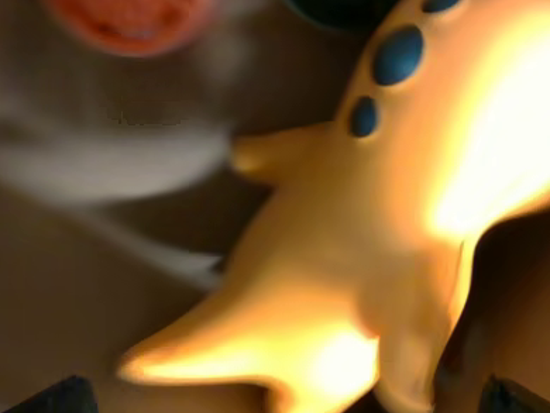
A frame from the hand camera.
In image pixel coordinates, with x growing rightward, does the yellow toy at (463, 141) have a smaller x value than the orange toy at (130, 20)?
No
Which side of the orange toy at (130, 20), right or left from the camera's view, is farther from the yellow toy at (463, 141) for a hand to reach in?
Left
Scanning this photo from bottom to top, which do you reach first, the yellow toy at (463, 141) or the orange toy at (130, 20)?
The yellow toy
